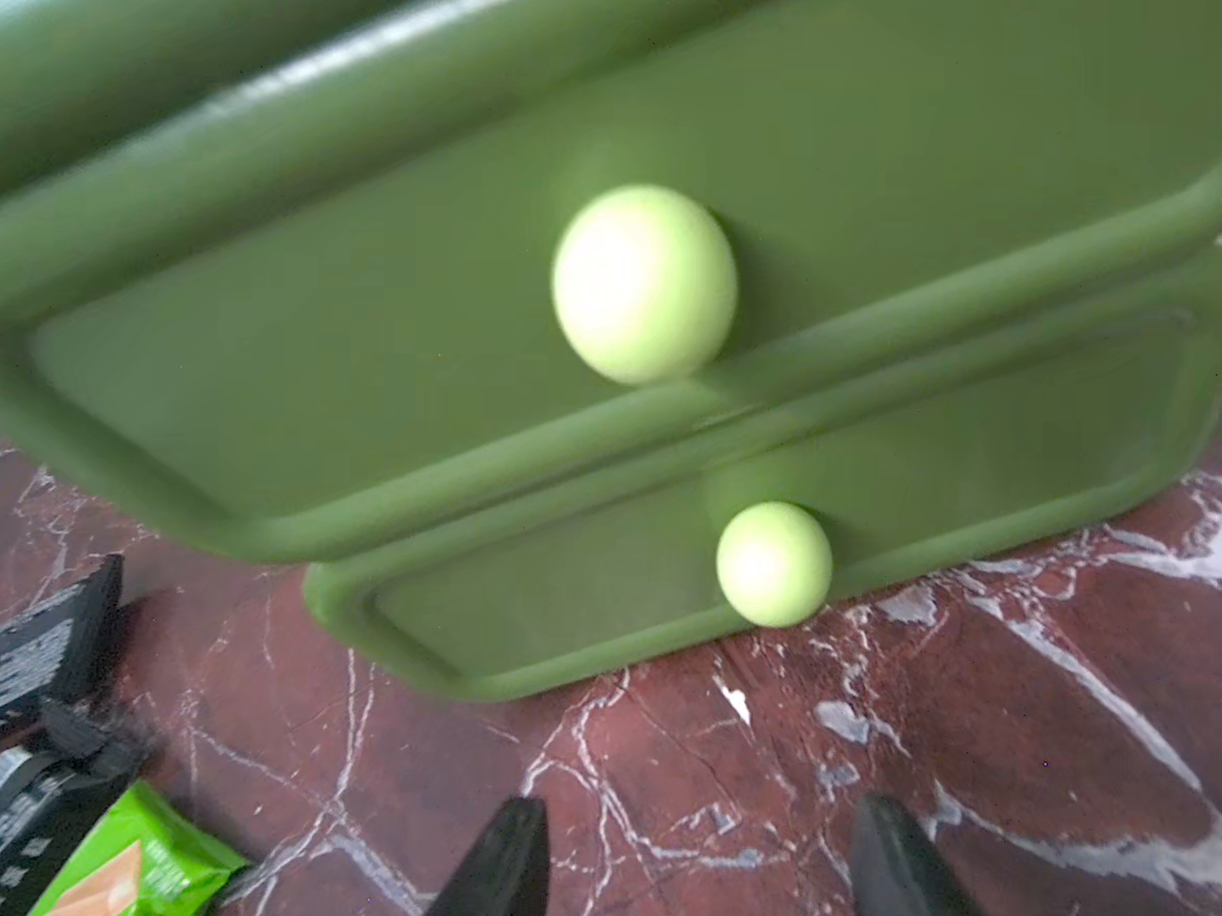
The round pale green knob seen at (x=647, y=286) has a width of 0.024 m.
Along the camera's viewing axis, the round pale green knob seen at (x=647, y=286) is 0.086 m out.
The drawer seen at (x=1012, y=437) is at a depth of 0.141 m.
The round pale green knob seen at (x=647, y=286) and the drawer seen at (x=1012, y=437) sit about 0.090 m from each other.
